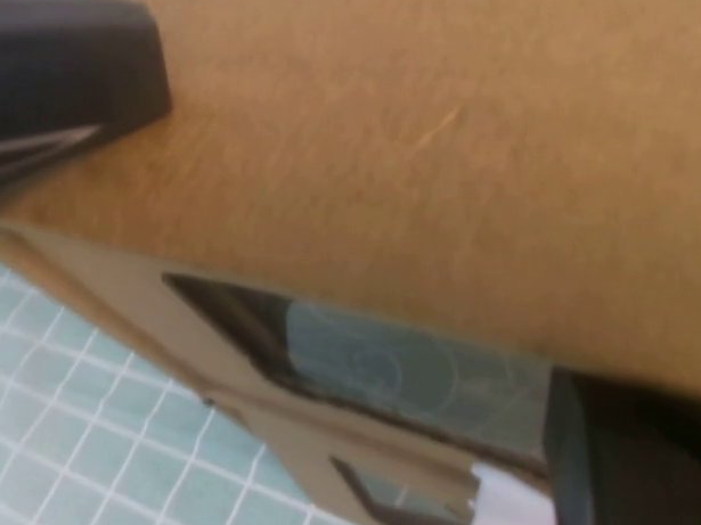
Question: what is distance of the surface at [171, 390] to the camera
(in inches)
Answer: ~19.5 in.

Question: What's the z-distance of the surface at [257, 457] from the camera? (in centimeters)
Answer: ~43.9 cm.

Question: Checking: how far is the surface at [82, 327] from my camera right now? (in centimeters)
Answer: ~56.9 cm.

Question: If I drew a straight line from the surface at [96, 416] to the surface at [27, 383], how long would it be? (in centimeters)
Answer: ~9.0 cm.

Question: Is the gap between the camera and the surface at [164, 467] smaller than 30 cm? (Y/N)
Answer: N.

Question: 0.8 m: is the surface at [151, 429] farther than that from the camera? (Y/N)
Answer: N.

